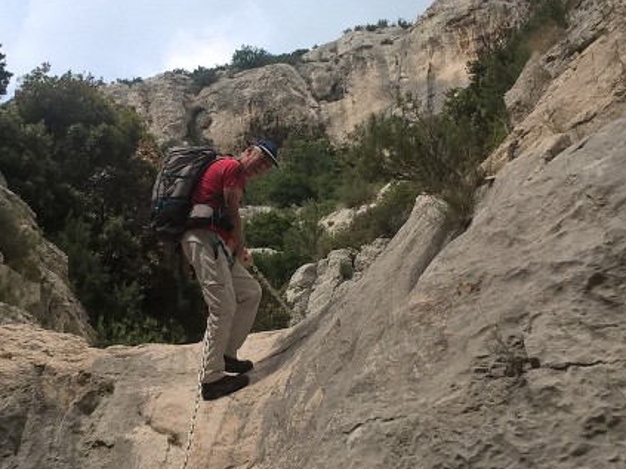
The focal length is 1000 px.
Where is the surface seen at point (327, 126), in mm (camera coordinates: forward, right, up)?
(43779, 590, 4693)

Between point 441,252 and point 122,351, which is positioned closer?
point 441,252

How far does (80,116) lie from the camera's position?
18.7 m

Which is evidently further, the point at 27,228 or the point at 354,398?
the point at 27,228

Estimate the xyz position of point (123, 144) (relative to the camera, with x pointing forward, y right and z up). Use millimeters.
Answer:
(18279, -3520, 1679)

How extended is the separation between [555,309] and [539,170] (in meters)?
1.49

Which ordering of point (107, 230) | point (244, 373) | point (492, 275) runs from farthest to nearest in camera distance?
point (107, 230) > point (244, 373) > point (492, 275)

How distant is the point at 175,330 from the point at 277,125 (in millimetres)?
29353

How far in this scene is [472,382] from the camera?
4.87 metres

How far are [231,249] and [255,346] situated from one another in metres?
1.22

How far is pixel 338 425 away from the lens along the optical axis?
17.7ft

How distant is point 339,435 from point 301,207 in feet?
85.5

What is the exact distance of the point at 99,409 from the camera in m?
7.87

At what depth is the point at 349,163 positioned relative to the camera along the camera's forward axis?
9823mm

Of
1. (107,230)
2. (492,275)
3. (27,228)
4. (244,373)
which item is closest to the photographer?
(492,275)

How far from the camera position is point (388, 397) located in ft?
17.3

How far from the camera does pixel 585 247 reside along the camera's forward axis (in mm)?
5048

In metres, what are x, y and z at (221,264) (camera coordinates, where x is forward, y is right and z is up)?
(7.62, -0.71, -0.23)

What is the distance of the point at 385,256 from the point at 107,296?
27.8 feet

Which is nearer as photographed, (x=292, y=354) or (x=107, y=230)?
(x=292, y=354)

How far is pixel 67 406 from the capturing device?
7.81 meters

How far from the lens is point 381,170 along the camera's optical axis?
7605mm

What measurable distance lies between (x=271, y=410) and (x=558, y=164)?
2.57m
